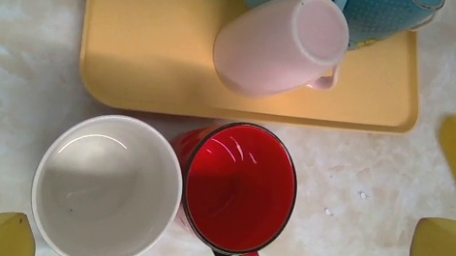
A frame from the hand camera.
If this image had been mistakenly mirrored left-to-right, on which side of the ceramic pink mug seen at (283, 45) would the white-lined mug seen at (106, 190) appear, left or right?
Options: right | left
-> right
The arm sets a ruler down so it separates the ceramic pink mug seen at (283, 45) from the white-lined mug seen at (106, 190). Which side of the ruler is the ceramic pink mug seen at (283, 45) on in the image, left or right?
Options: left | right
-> right
